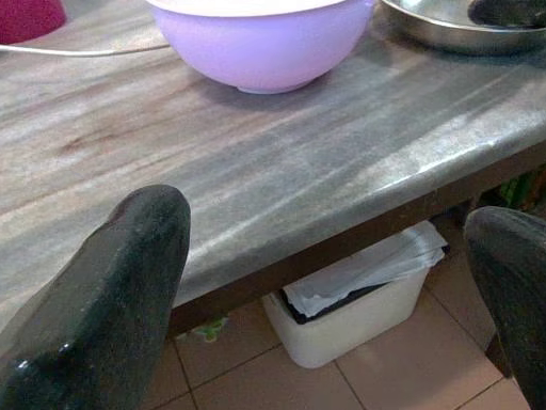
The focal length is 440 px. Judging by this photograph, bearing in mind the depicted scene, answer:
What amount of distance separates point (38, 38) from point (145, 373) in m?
0.390

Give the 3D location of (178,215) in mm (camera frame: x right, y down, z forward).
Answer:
(-20, 2, 92)

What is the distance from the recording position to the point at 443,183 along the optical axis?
21.7 centimetres

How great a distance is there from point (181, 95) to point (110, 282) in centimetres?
23.4

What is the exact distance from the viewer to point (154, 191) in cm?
9.3

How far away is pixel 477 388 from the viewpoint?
0.820m

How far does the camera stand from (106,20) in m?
0.398

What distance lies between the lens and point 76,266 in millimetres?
68

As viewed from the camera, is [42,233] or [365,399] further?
[365,399]

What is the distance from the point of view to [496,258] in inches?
3.34

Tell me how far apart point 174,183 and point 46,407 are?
0.550 ft

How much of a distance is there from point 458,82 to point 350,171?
111mm

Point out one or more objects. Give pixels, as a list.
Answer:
- lilac bowl (265, 13)

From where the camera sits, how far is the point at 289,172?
8.49 inches

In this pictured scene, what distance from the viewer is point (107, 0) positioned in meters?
0.442

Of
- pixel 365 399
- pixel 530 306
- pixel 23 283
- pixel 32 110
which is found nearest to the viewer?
pixel 530 306

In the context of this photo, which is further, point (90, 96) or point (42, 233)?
point (90, 96)

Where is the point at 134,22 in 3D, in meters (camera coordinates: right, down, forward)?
(-0.124, -0.164, 0.388)
